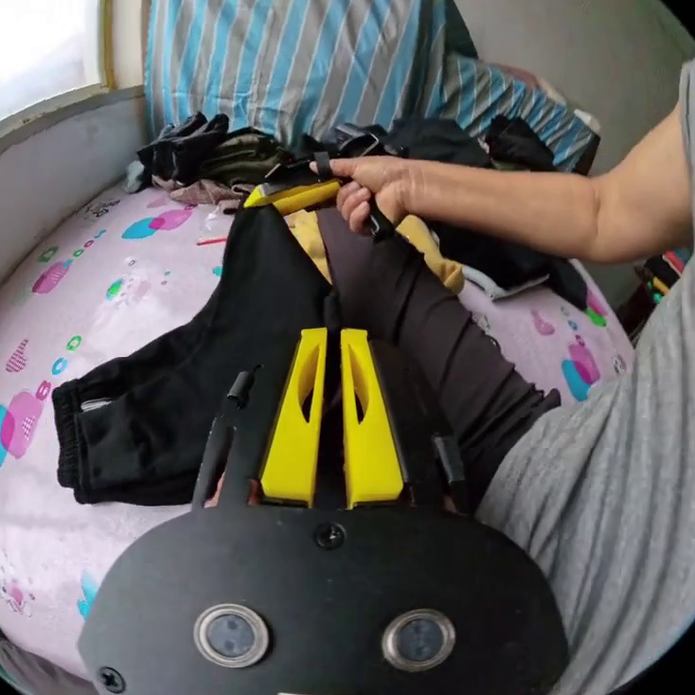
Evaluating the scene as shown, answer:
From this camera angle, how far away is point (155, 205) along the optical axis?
855 mm

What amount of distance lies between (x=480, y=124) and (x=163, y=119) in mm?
1836

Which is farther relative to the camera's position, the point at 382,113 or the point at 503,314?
the point at 382,113

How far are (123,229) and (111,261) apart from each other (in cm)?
22.9

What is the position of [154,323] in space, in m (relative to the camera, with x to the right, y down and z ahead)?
(-0.449, -0.053, 0.521)

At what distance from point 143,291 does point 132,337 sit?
16.2 centimetres

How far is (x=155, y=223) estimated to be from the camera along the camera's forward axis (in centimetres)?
77.0

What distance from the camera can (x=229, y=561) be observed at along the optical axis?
4.1 cm

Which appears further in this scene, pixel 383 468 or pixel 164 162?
pixel 164 162

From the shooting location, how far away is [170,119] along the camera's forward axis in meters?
0.956

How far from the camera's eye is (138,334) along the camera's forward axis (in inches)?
19.51

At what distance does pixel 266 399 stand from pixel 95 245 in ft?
3.729

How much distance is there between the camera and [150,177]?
0.921 metres

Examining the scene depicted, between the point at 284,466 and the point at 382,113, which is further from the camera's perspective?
the point at 382,113

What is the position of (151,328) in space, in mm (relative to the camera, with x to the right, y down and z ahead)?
(-453, -41, 513)

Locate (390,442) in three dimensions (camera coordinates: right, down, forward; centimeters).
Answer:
(1.3, 2.8, 7.7)

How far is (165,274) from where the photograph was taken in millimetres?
621

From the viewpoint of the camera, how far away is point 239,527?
0.156ft

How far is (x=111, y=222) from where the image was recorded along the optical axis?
2.494ft

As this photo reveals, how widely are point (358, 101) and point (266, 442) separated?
4.748 feet

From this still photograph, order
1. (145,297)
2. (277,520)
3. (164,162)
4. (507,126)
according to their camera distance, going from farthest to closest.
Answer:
(507,126), (164,162), (145,297), (277,520)

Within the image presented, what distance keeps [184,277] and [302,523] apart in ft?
2.467

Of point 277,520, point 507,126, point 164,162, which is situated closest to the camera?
point 277,520
